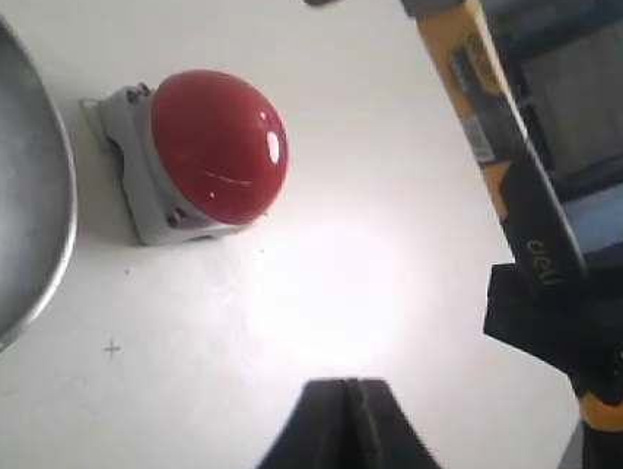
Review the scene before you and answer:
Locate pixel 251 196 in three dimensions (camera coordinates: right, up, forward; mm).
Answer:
(-32, 20, 389)

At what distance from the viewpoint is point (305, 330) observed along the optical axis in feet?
1.61

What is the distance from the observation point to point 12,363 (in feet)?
1.03

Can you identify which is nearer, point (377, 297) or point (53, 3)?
point (53, 3)

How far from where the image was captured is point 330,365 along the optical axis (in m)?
0.50

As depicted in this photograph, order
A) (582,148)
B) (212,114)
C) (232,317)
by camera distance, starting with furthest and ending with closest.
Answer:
(582,148) → (232,317) → (212,114)

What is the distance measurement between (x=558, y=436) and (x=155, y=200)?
638mm

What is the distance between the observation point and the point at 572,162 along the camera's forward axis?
3205 mm

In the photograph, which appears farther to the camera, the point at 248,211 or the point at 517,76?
the point at 517,76

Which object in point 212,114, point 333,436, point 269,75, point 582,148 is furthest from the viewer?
point 582,148

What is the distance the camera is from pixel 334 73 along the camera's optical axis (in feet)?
2.12

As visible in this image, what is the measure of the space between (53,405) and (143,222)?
0.11 meters

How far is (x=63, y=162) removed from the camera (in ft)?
1.14

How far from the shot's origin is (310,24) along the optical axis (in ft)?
2.08

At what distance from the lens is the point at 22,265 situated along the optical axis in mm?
320

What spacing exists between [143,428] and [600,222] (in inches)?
76.47

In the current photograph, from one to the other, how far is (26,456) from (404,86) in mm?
577

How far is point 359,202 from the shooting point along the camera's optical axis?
61.0 cm

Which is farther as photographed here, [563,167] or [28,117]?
[563,167]

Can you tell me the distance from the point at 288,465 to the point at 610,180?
2.17 meters

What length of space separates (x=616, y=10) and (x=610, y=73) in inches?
43.96

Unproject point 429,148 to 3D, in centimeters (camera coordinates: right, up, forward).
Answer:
(13.0, 9.5, 78.3)

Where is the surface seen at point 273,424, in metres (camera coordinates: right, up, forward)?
(-0.023, -0.115, 0.436)
